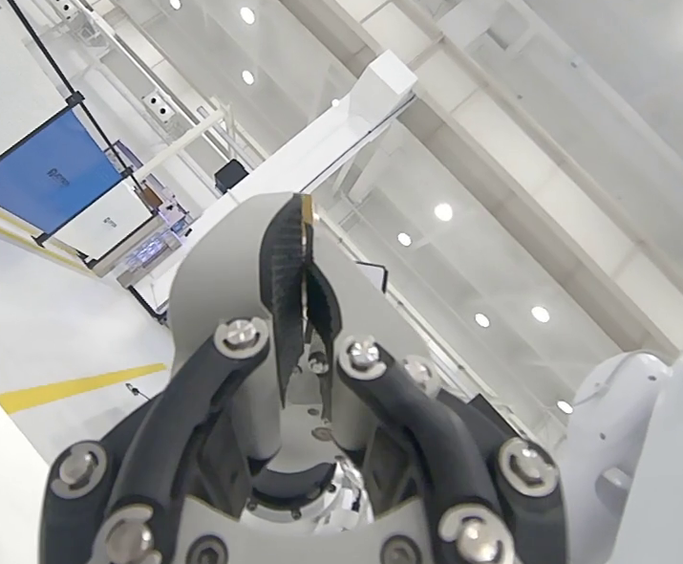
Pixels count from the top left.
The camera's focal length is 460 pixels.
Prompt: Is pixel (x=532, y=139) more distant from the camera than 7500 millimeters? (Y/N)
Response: N

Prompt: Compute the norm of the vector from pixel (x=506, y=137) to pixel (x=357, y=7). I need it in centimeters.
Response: Around 245.0 centimeters.

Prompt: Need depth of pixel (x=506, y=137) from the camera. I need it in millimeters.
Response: About 5448 millimeters from the camera.

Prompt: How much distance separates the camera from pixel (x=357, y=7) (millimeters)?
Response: Its depth is about 5372 millimeters.

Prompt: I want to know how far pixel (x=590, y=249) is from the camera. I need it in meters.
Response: Its depth is about 5.395 meters.

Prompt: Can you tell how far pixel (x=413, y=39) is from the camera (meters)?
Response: That's 5.414 meters.

